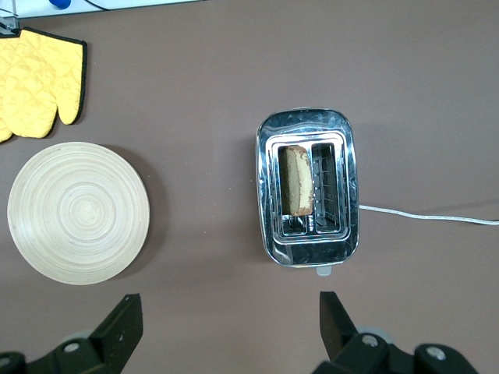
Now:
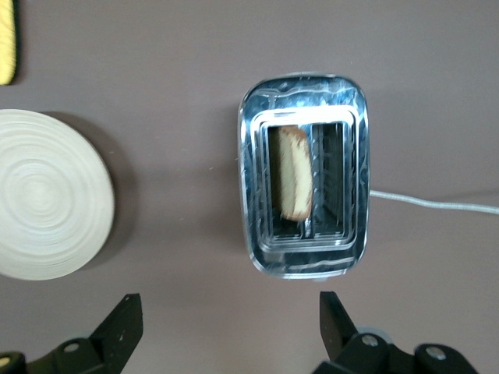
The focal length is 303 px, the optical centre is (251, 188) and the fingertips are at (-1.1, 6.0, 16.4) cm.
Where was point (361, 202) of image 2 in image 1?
[352, 204]
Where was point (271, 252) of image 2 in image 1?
[283, 243]
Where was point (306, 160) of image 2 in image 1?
[307, 167]
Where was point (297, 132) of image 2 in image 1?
[300, 148]
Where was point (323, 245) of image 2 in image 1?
[324, 237]
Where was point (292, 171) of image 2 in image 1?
[297, 176]
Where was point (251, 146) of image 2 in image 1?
[265, 161]
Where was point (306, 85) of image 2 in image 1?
[305, 116]
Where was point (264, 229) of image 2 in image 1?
[277, 226]
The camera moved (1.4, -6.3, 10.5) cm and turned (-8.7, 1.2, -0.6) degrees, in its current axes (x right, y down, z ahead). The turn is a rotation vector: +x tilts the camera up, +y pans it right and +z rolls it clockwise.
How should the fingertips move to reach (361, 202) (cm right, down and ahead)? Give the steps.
Same point in image 1: (352, 204)
Lens distortion: small
Without the rotation = (352, 204) rotated by (8.7, -1.2, 0.6) degrees = (345, 159)
Parallax in y = 159 - 202 = -43 px
Pixels from centre = 159 - 188 = -29 px
Depth = (focal length * move down - pixels from centre * move ahead) / parallax = (303 * (-6.3) - (-29) * 10.5) / (-43) = (-1908.9 - (-304.5)) / (-43) = -1604.4 / (-43) = 37.3 cm
Right of the camera = (x - centre x) * depth / focal length = (361 - 251) * 37.3 / 303 = 13.5 cm
Down from the camera = (y - centre y) * depth / focal length = (202 - 188) * 37.3 / 303 = 1.7 cm
From the fingertips = (right, down, depth) - fingertips = (13.5, 1.7, 37.3) - (-1.1, 6.0, 16.4) = (14.6, -4.3, 20.9) cm
Would the fingertips close on that exact spot? no
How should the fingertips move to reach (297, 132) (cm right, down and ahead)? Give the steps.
Same point in image 1: (300, 148)
Lens distortion: small
Without the rotation = (300, 148) rotated by (8.7, -1.2, 0.6) degrees = (296, 101)
Parallax in y = 101 - 132 = -31 px
Pixels from centre = 101 - 188 = -87 px
Depth = (focal length * move down - pixels from centre * move ahead) / parallax = (303 * (-6.3) - (-87) * 10.5) / (-31) = (-1908.9 - (-913.5)) / (-31) = -995.4 / (-31) = 32.1 cm
Right of the camera = (x - centre x) * depth / focal length = (297 - 251) * 32.1 / 303 = 4.9 cm
Down from the camera = (y - centre y) * depth / focal length = (132 - 188) * 32.1 / 303 = -5.9 cm
From the fingertips = (right, down, depth) - fingertips = (4.9, -5.9, 32.1) - (-1.1, 6.0, 16.4) = (6.0, -11.9, 15.7) cm
Would the fingertips close on that exact spot? no
